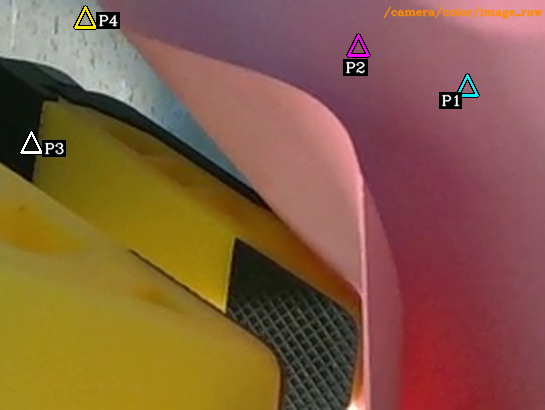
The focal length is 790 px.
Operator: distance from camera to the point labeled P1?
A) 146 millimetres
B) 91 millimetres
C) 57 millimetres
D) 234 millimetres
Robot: B) 91 millimetres
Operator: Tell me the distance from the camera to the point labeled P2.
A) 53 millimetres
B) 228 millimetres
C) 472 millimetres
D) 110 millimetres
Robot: D) 110 millimetres
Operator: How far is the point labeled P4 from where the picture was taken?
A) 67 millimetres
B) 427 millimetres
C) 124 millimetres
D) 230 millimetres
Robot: D) 230 millimetres
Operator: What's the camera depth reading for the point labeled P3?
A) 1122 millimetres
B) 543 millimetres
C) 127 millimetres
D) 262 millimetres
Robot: C) 127 millimetres
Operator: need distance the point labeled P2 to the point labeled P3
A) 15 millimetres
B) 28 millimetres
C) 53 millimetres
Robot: C) 53 millimetres
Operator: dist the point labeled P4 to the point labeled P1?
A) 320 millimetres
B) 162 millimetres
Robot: B) 162 millimetres
